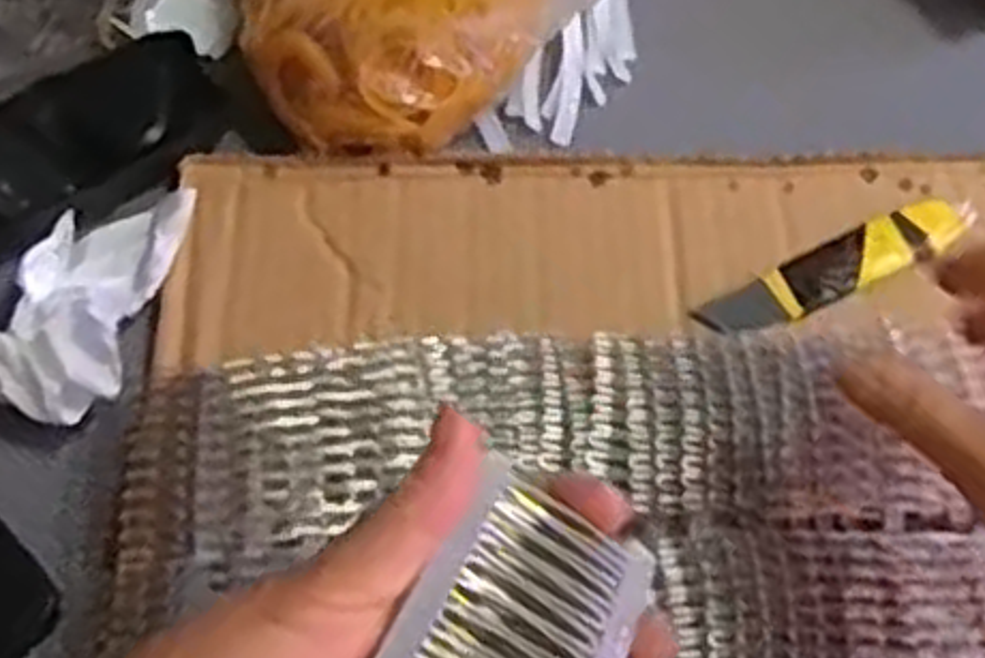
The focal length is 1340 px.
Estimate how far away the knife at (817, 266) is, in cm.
48.4
